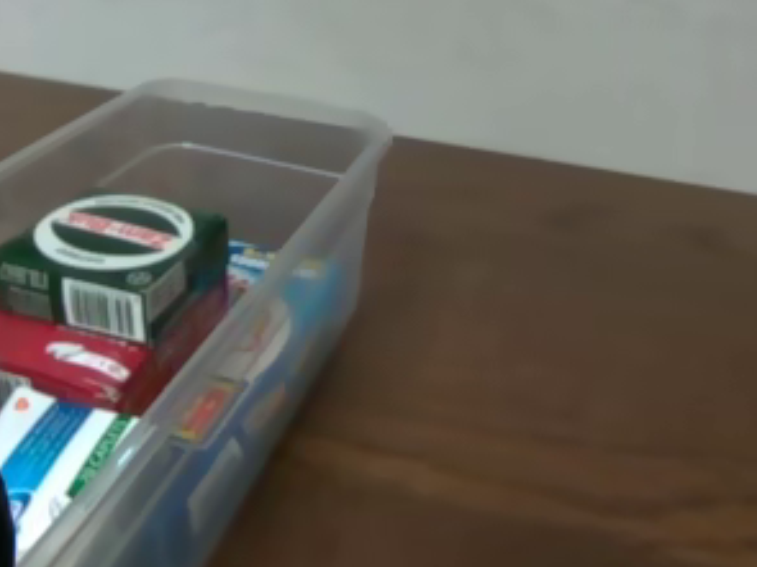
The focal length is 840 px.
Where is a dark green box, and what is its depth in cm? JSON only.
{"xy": [101, 273], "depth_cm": 27.4}
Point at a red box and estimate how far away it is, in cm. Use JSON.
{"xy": [8, 352], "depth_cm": 27.5}
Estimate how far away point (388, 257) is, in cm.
47.5
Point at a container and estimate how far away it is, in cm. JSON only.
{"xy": [255, 157], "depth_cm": 40.5}
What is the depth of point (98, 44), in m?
0.638
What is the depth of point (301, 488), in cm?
32.0
